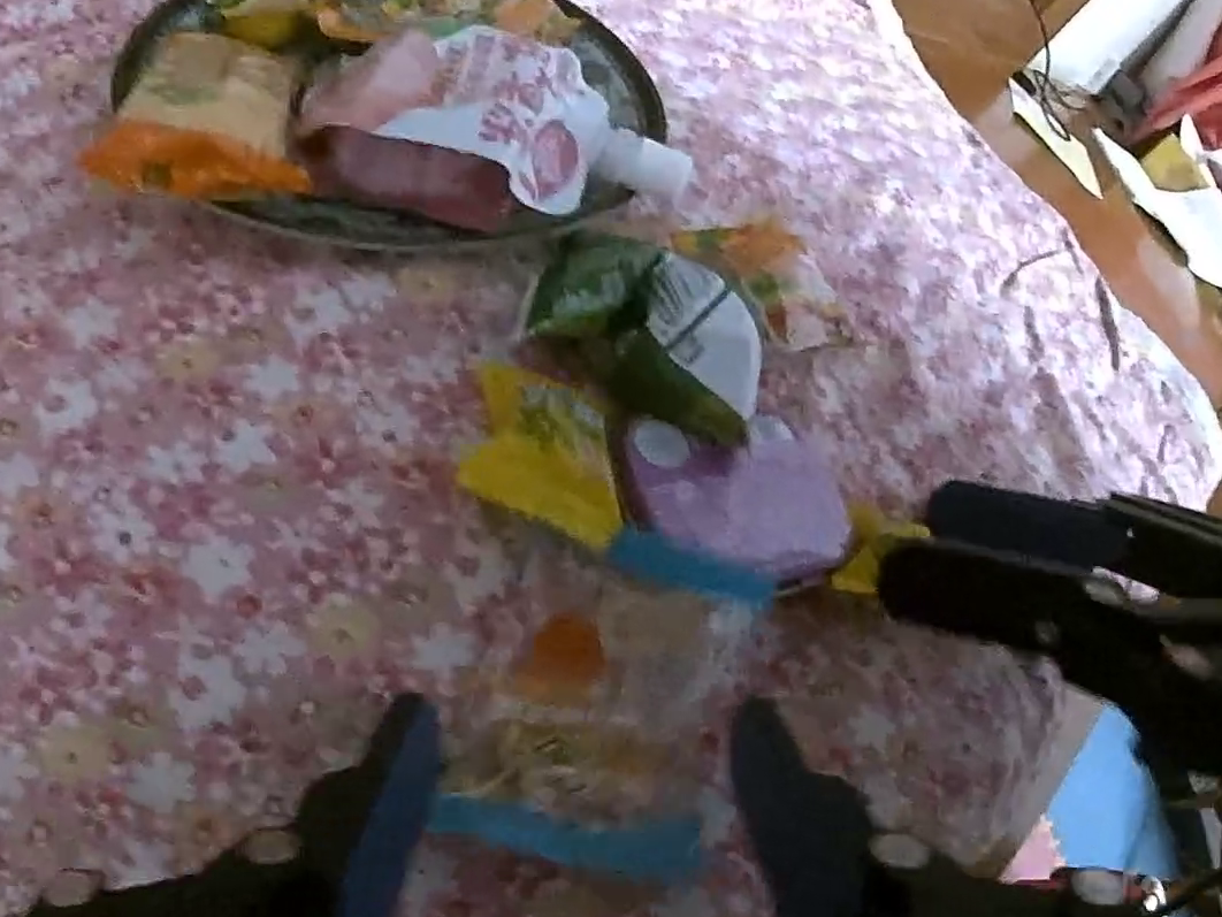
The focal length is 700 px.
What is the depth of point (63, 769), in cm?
9.8
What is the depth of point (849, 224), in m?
0.235
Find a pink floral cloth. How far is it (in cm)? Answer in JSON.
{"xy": [79, 526], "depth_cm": 11.4}
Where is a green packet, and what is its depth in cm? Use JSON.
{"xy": [662, 328], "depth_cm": 14.5}
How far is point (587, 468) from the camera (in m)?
0.135
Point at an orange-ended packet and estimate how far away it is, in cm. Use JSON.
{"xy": [201, 125], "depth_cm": 11.3}
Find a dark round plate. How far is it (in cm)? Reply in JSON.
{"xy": [610, 69], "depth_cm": 21.4}
